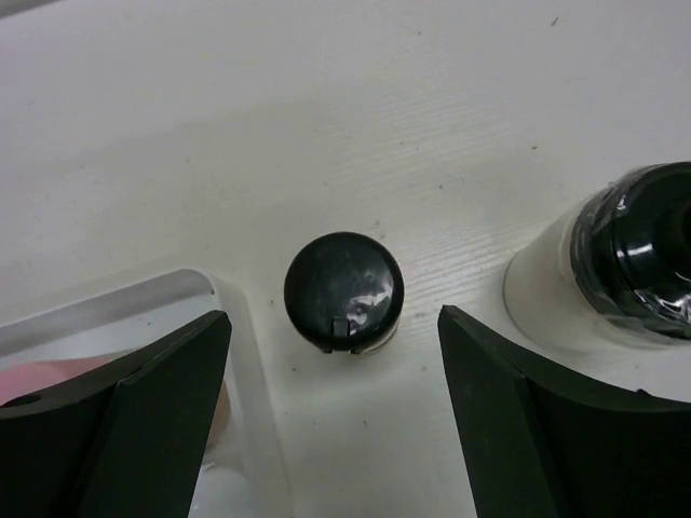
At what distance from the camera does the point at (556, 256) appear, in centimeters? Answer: I'd estimate 16.6 cm.
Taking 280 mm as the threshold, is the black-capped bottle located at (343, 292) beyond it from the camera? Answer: No
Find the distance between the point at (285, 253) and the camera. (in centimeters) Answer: About 25.7 cm.
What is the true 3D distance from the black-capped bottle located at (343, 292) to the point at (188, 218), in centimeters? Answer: That's roughly 16.6 cm.
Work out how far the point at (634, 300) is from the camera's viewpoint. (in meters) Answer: Somewhere near 0.128 m.
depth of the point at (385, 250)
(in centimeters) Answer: Close to 14.6 cm.
